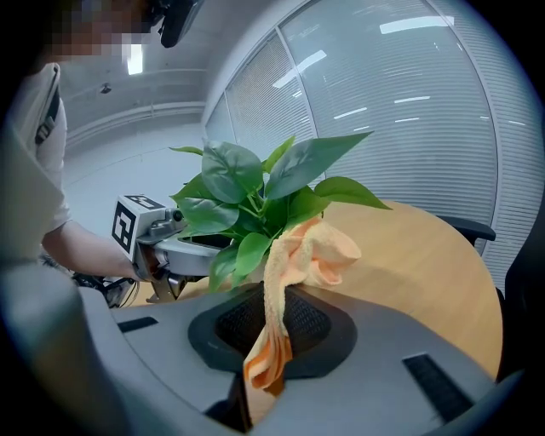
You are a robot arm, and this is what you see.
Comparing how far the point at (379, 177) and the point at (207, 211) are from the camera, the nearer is the point at (207, 211).
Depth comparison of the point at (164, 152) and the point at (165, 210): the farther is the point at (164, 152).
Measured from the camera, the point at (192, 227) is 11.4 centimeters away.
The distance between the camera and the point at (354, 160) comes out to 68.2 centimeters.
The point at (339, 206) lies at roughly 53.7 centimeters from the camera.
